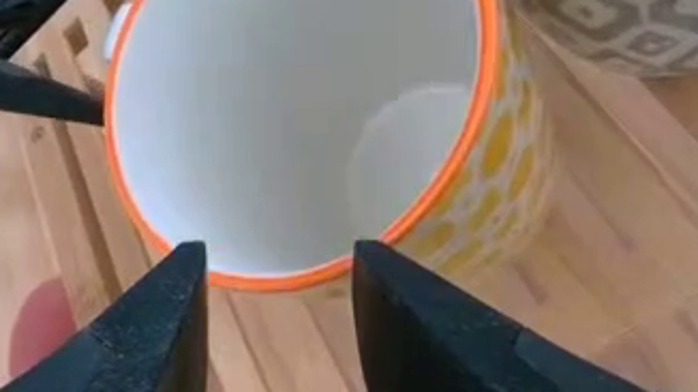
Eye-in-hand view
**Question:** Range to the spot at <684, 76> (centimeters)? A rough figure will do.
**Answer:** About 20 centimeters.

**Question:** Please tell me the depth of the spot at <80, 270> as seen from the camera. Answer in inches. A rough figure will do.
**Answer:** Maybe 11 inches.

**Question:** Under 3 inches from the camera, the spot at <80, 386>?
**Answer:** yes

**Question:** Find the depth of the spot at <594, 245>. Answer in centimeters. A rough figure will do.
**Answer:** The camera is 20 centimeters from the spot at <594, 245>.

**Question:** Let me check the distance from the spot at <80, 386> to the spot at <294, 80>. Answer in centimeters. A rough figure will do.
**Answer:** Roughly 12 centimeters in a straight line.

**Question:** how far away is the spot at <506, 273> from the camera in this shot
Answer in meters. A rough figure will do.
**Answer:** The camera is 0.21 meters from the spot at <506, 273>.

